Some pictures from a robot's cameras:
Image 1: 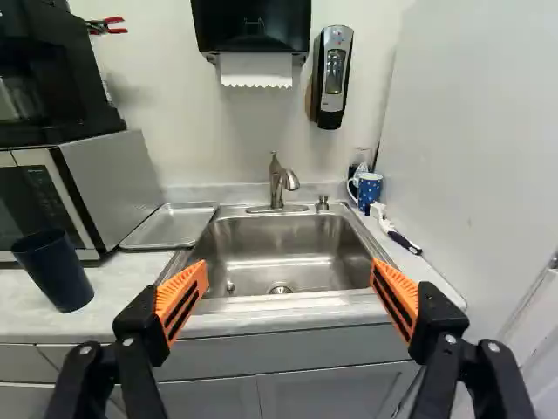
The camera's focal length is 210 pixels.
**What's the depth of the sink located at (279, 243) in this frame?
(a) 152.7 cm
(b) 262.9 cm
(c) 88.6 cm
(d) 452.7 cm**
c

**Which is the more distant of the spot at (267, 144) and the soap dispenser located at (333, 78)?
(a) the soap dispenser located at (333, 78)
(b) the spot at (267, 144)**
b

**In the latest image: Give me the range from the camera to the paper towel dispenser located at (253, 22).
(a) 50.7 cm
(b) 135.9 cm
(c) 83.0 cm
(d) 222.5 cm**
a

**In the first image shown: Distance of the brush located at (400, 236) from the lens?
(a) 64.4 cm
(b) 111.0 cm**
a

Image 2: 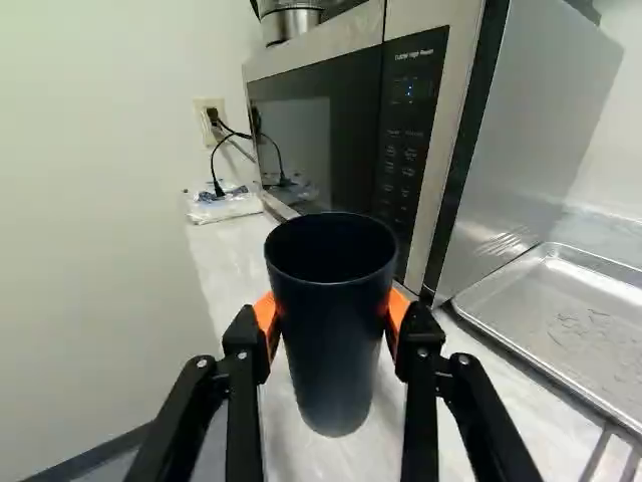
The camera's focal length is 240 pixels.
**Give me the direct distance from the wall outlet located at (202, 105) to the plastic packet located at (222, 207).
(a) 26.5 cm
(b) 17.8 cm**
a

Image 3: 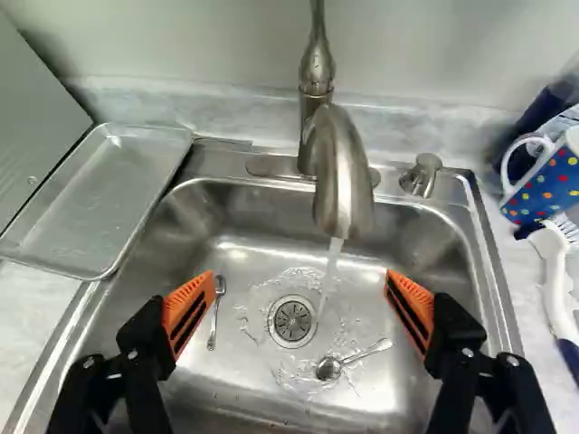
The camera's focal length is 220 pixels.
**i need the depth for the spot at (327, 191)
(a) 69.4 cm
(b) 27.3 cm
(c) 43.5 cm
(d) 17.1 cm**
d

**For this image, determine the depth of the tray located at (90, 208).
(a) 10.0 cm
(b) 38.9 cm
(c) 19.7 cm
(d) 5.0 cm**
b

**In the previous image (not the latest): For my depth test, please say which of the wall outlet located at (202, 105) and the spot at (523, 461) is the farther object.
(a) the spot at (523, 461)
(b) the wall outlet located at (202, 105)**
b

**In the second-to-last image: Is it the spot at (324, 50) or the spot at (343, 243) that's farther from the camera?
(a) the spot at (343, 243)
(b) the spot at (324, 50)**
b

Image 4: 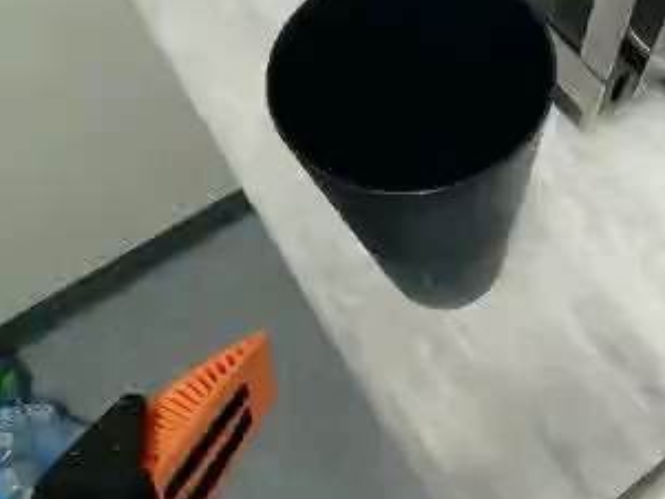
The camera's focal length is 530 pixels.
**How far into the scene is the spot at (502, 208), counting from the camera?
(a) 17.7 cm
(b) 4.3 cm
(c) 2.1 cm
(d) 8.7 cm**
a

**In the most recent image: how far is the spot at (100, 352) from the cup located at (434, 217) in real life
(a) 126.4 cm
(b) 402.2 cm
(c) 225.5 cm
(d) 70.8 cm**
a

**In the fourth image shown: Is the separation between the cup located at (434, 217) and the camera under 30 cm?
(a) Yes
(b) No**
a

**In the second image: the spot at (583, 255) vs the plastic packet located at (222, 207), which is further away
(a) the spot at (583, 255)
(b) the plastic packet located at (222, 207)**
b

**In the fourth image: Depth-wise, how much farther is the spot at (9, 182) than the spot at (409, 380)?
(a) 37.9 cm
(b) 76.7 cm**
b

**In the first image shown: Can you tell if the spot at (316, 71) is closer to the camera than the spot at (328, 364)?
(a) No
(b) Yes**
a

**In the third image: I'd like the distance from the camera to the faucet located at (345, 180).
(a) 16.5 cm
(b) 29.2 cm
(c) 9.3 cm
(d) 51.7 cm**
a

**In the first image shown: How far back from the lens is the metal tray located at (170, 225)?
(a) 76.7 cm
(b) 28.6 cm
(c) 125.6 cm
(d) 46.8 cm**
a

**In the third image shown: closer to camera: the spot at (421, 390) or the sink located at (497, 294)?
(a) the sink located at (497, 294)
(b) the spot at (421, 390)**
a

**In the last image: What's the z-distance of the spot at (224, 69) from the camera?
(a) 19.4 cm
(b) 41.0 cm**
b

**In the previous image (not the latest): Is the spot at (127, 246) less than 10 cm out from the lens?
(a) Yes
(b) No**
b

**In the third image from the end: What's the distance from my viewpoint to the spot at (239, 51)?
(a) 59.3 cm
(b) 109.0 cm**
a

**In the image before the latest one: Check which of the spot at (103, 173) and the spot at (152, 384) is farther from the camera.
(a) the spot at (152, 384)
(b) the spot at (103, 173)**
b

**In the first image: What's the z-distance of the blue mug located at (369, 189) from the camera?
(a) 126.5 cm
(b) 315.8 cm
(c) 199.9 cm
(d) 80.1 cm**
d

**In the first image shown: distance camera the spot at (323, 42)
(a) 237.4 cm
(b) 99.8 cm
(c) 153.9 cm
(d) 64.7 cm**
d

